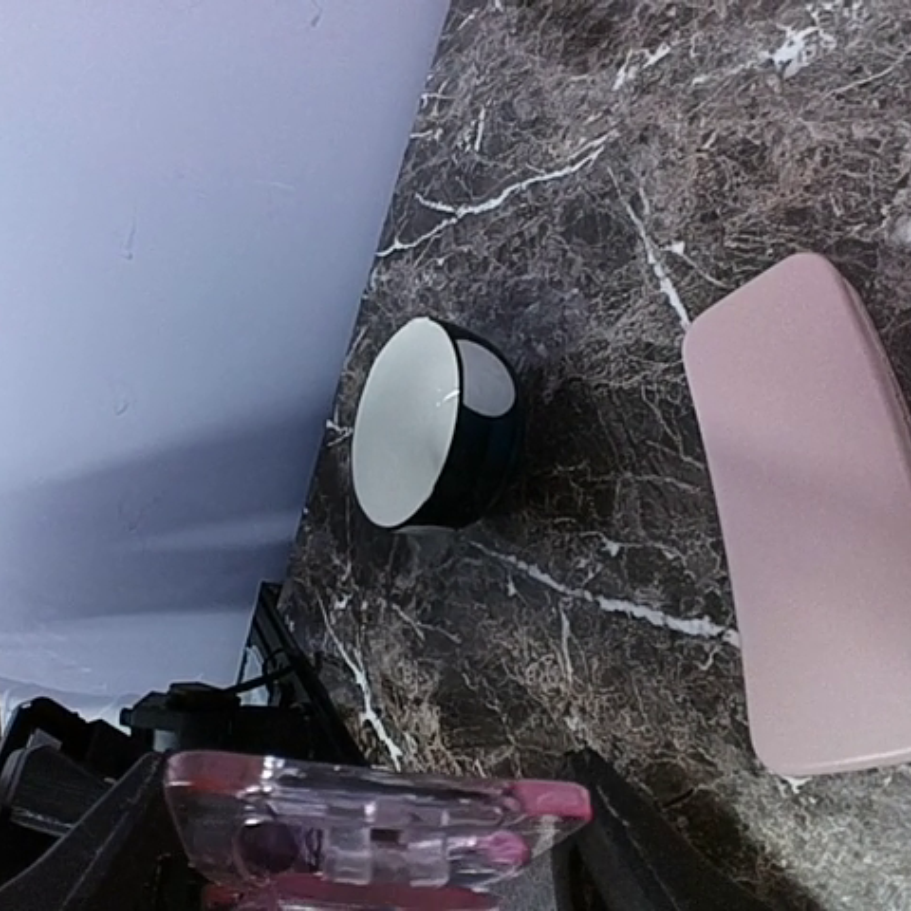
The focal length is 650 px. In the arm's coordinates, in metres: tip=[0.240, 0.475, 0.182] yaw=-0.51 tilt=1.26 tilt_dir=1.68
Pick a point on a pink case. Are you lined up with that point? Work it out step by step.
Pink case: at (855, 640)
Where the gripper would land if lowered vertically: (786, 725)
Error right in the image ≈ 0.026 m
Error up in the image ≈ 0.020 m
Image right, in the arm's axes = (cos(yaw), sin(yaw)) = (cos(-0.51), sin(-0.51)) = (0.873, -0.488)
Image up, in the arm's axes = (-sin(yaw), cos(yaw)) = (0.488, 0.873)
Move = error right × image right + error up × image up = 0.026 × (0.873, -0.488) + 0.020 × (0.488, 0.873) = (0.032, 0.005) m
New position = tip + move = (0.240, 0.475) + (0.032, 0.005) = (0.272, 0.480) m
Distance to move = √(0.032² + 0.005²) = 0.032 m
Lined up (within 0.02 m)? 0.032 ≥ 0.02, so no
